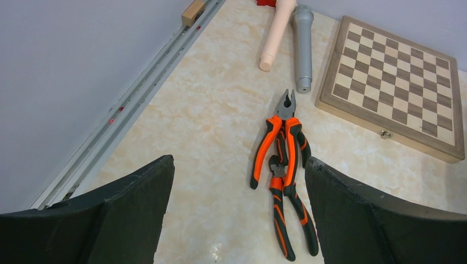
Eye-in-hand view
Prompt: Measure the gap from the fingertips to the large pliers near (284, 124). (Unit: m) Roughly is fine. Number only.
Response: 0.28

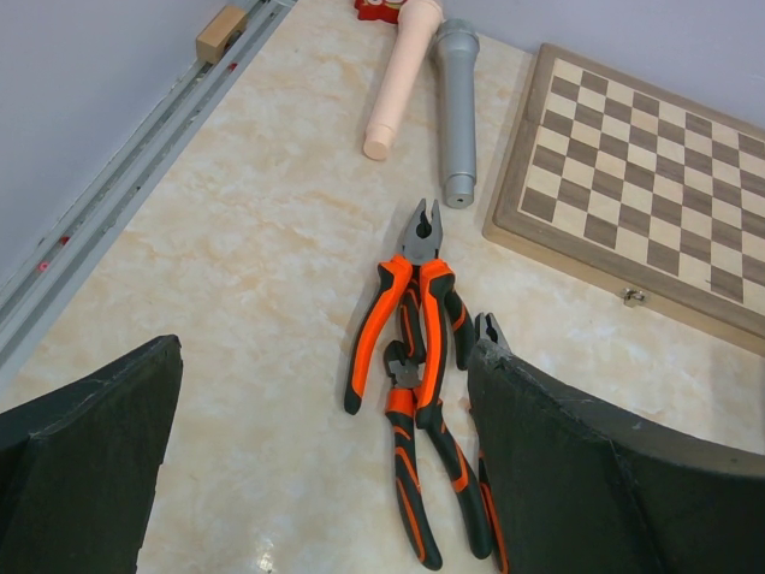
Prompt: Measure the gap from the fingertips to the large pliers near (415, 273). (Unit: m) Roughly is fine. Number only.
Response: 0.28

